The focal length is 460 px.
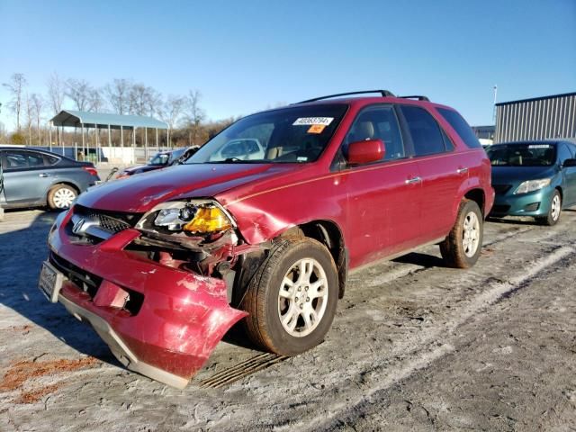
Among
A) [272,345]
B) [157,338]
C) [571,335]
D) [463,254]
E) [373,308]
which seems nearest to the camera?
[157,338]

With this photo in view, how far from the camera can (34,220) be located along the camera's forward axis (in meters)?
8.65

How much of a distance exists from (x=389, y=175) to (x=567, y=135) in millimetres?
22599

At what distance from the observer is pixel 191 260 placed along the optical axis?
245 centimetres

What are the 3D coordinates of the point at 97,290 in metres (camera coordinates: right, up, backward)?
(-1.05, -0.41, -2.52)

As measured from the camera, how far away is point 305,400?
8.05ft

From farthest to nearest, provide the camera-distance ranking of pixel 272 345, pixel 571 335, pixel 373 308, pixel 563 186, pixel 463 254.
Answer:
pixel 563 186 > pixel 463 254 > pixel 373 308 > pixel 571 335 > pixel 272 345

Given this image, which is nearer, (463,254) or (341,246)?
(341,246)

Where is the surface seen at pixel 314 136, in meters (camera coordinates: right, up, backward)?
(0.21, 0.63, -3.57)

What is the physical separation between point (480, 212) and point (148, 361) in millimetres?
4124

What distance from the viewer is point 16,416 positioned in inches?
92.0

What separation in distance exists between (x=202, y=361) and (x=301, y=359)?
0.79 m

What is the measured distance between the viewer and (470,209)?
4.93 meters

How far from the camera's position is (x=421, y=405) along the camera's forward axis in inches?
94.0

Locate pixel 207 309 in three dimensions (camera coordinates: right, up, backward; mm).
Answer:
(-420, -486, -2375)

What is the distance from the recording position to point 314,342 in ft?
9.99

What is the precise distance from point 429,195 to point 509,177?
4.68m

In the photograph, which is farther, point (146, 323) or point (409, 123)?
point (409, 123)

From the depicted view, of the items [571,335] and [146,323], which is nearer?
[146,323]

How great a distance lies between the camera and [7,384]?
8.71ft

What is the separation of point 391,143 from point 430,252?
245cm

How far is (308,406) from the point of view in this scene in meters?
2.40

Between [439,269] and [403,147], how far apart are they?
1.74 m
